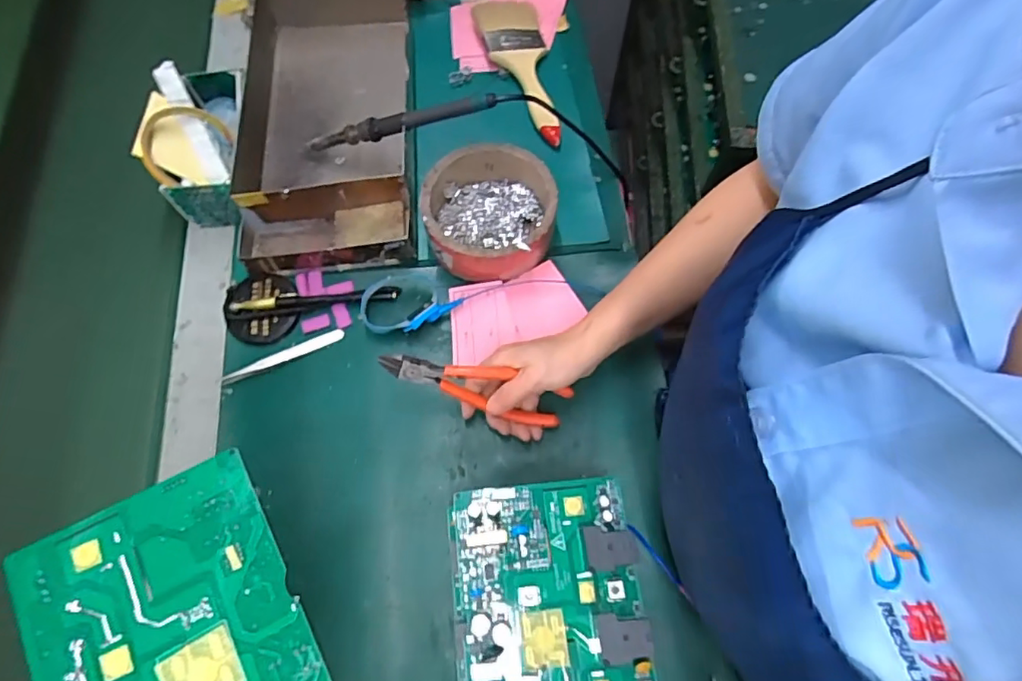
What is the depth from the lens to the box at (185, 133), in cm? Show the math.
Edges: (199, 72), (202, 226)
Physical size across the line of sight ≈ 15.2 cm
Size in pixels = sqrt((202 - 199)^2 + (226 - 72)^2) = 154 px
Focal length ≈ 570 px
Distance = focal length * physical size / size in pixels = 570 * 15.2 / 154 = 56.3 cm
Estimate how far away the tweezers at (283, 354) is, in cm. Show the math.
Edges: (221, 382), (344, 332)
Physical size across the line of sight ≈ 12.0 cm
Size in pixels = sqrt((344 - 221)^2 + (382 - 332)^2) = 133 px
Distance = focal length * physical size / size in pixels = 570 * 12.0 / 133 = 51.4 cm
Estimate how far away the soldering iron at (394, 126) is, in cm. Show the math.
Edges: (309, 142), (496, 104)
Physical size across the line of sight ≈ 18.2 cm
Size in pixels = sqrt((496 - 309)^2 + (142 - 104)^2) = 191 px
Distance = focal length * physical size / size in pixels = 570 * 18.2 / 191 = 54.3 cm
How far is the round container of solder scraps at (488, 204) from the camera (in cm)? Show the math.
Edges: (487, 143), (487, 281)
Physical size across the line of sight ≈ 13.0 cm
Size in pixels = 281 - 143 = 138 px
Distance = focal length * physical size / size in pixels = 570 * 13.0 / 138 = 53.7 cm
